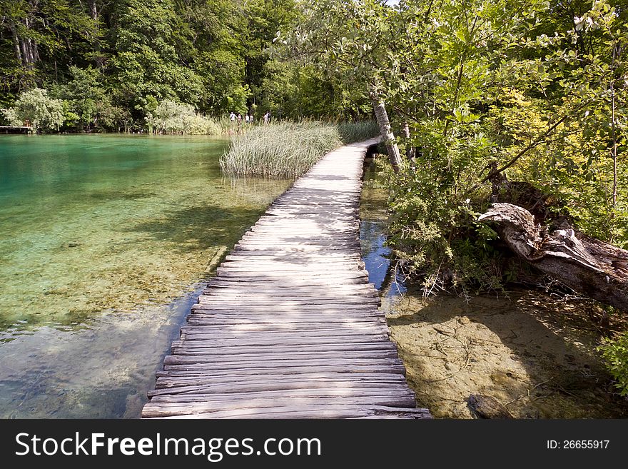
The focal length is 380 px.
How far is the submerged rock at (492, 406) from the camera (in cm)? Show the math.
Edges: (466, 400), (513, 418)
Physical size: about 32.1 cm
Apparent size = sqrt((513 - 466)^2 + (418 - 400)^2) = 50 px
Depth = focal length * physical size / apparent size = 380 * 32.1 / 50 = 244.0 cm
